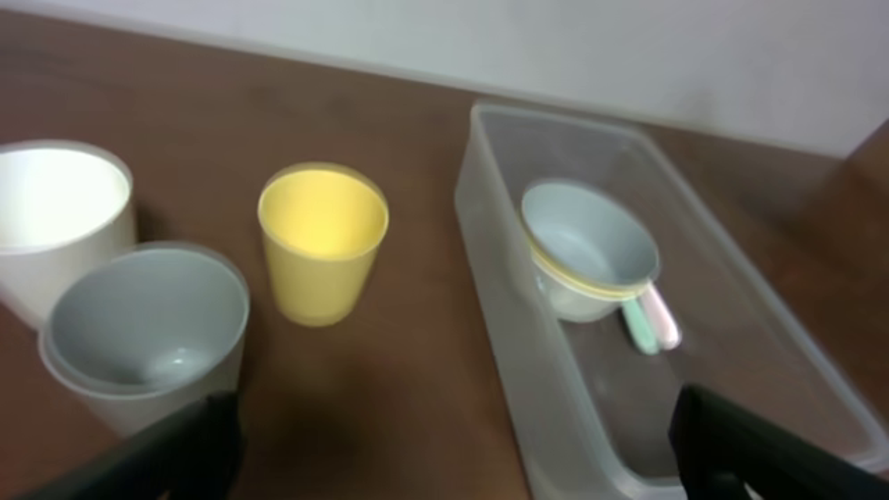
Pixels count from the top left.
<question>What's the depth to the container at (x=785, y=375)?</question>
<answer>It's about 11.4 inches away.</answer>
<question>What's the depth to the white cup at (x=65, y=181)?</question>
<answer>It's about 10.0 inches away.</answer>
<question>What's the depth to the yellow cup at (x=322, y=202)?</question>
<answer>It's about 12.3 inches away.</answer>
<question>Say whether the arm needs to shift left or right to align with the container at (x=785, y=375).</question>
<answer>Right, judging by the image.</answer>
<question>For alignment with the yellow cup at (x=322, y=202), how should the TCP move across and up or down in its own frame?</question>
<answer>Go 3.4 inches left and 1.4 inches down.</answer>
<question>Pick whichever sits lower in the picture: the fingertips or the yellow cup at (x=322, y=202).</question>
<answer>The fingertips are lower in the picture.</answer>
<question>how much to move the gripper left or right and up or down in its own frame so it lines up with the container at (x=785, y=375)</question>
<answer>Shift 8.6 inches right and 5.0 inches down.</answer>
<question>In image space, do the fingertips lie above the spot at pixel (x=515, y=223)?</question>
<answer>No.</answer>
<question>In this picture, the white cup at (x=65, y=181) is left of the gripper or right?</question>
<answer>The answer is left.</answer>
